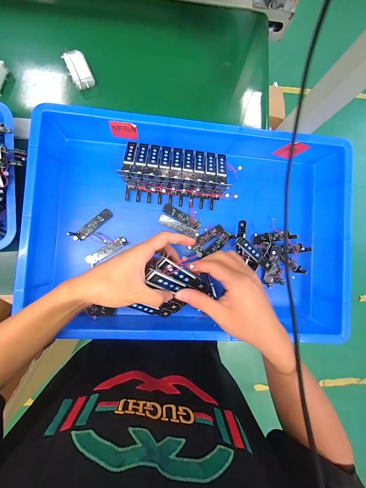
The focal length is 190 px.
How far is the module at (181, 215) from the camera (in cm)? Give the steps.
Edge pixels: (163, 206), (200, 227)
Actual size ≈ 8.2 cm
Size in pixels = √((200 − 163)² + (227 − 206)²) = 43 px
Distance from the camera = focal length × actual size ÷ size in pixels = 190 × 8.2 ÷ 43 = 36.2 cm
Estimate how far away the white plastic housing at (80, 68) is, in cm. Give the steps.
Edge pixels: (69, 50), (88, 89)
Actual size ≈ 8.3 cm
Size in pixels = √((88 − 69)² + (89 − 50)²) = 43 px
Distance from the camera = focal length × actual size ÷ size in pixels = 190 × 8.3 ÷ 43 = 36.7 cm
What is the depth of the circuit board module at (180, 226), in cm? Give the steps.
Edge pixels: (159, 217), (198, 236)
Actual size ≈ 8.3 cm
Size in pixels = √((198 − 159)² + (236 − 217)²) = 43 px
Distance from the camera = focal length × actual size ÷ size in pixels = 190 × 8.3 ÷ 43 = 36.7 cm
